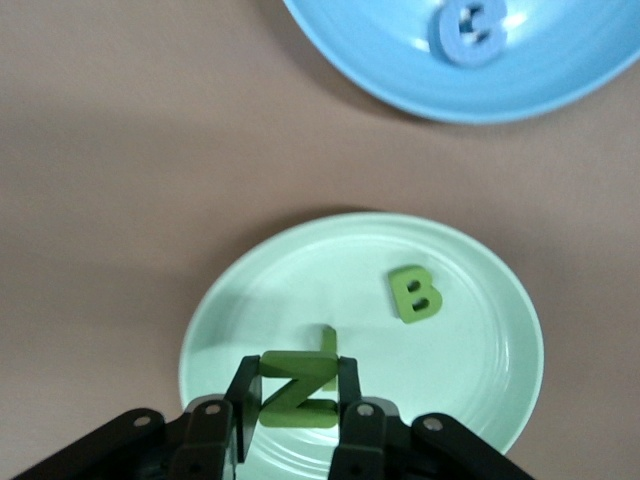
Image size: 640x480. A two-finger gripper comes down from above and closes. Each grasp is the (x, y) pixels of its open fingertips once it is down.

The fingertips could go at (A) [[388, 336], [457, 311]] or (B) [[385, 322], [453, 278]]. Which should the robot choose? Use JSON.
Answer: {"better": "B", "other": "slips"}

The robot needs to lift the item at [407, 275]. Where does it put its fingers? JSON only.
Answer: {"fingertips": [[373, 303], [455, 277]]}

